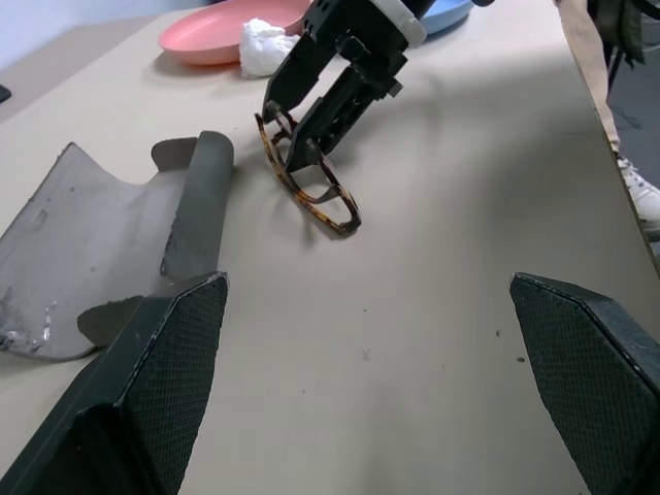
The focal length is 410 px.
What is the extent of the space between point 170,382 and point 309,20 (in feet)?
0.83

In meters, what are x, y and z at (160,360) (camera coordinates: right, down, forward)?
(-0.028, 0.018, 0.066)

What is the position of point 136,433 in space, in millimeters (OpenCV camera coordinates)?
(-28, 27, 59)

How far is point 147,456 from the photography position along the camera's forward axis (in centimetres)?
6.1

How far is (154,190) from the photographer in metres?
0.29

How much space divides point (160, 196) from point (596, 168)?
279mm

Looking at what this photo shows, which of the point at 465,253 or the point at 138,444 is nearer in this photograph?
the point at 138,444

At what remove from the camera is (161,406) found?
6.6 cm

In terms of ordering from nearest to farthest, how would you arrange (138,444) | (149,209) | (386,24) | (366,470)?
(138,444) → (366,470) → (386,24) → (149,209)

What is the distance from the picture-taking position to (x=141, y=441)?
0.06 m

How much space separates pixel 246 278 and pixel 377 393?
0.320ft

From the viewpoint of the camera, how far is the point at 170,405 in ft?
0.23

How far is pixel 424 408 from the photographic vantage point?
15.4 centimetres

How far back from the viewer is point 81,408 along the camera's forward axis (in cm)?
5.5

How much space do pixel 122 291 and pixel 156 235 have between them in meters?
0.04

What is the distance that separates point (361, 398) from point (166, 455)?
0.347 feet

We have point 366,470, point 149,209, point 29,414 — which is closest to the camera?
point 366,470

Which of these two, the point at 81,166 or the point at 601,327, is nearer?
the point at 601,327

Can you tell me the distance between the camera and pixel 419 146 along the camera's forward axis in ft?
0.91

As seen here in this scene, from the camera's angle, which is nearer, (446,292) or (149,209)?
(446,292)

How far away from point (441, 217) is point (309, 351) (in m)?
0.10

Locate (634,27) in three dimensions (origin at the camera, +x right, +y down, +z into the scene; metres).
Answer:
(0.711, -0.522, 0.944)

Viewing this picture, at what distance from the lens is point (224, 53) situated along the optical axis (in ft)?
1.46
